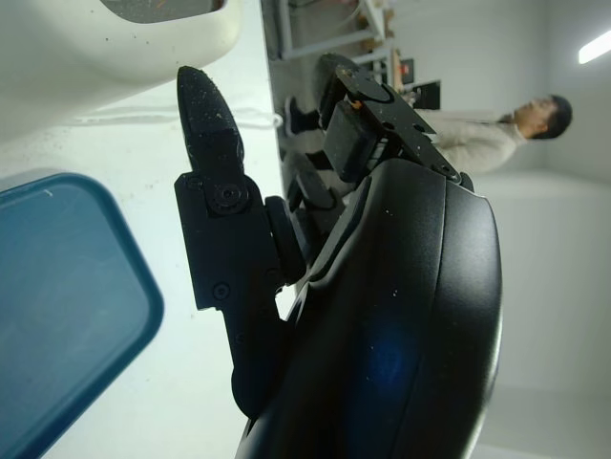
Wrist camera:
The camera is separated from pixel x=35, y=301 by 198 millimetres.
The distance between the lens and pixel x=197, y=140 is 81 millimetres.
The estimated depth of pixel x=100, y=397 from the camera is 241 millimetres.
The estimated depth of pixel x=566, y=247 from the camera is 2862 millimetres.
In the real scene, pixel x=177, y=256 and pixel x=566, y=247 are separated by 3850 millimetres, point to point.
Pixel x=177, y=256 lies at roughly 322 millimetres from the camera.
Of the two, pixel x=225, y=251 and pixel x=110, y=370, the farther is pixel x=110, y=370.
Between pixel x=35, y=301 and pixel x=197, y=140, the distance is 210 millimetres.
